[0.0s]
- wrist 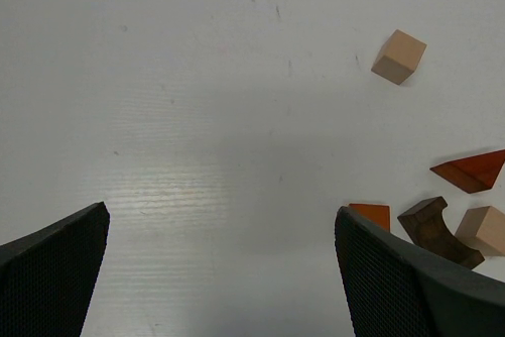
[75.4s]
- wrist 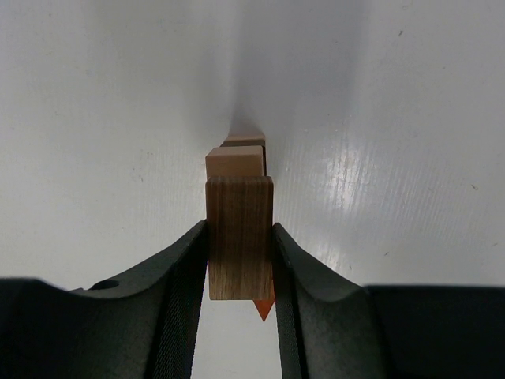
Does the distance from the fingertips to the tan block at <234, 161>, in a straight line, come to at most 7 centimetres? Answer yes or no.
Yes
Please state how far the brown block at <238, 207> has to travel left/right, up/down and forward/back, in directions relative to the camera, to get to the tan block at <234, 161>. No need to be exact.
Left by 0 centimetres, up by 2 centimetres and forward by 2 centimetres
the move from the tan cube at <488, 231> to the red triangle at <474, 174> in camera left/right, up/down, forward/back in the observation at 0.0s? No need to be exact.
Left by 1 centimetre, up by 5 centimetres and forward by 1 centimetre
